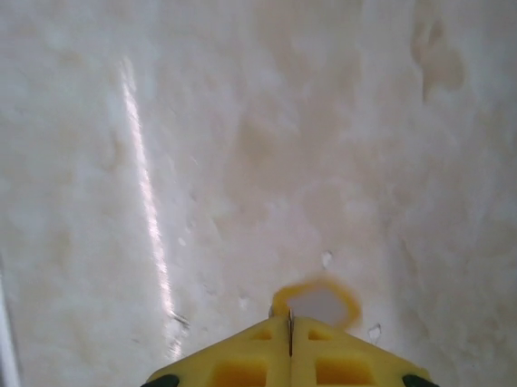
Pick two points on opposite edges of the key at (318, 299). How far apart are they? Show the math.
True span ~ 4.8 cm
Edges: (277, 291), (359, 307)
Span in pixels = sqrt((359 - 277)**2 + (307 - 291)**2) = 84 px
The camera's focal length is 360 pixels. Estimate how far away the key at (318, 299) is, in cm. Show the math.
Distance = focal length * true span / span in pixels = 360 * 4.8 / 84 = 20.6 cm
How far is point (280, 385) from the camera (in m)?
0.060
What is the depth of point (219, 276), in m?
0.208
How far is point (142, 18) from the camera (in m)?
0.206
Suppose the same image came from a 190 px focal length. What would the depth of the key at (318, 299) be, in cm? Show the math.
Distance = focal length * true span / span in pixels = 190 * 4.8 / 84 = 10.9 cm
